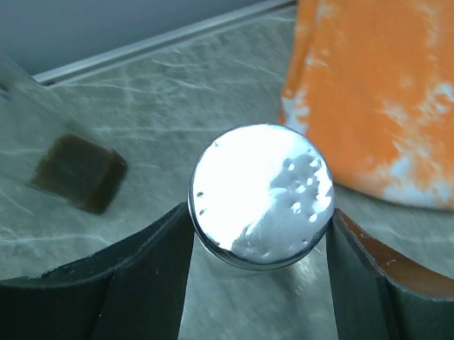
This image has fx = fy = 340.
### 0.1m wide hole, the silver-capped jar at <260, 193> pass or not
Yep.

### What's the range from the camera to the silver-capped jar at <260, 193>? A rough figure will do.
0.13m.

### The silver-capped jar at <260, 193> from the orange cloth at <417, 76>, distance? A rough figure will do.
0.23m.

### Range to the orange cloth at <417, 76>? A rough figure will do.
0.30m.

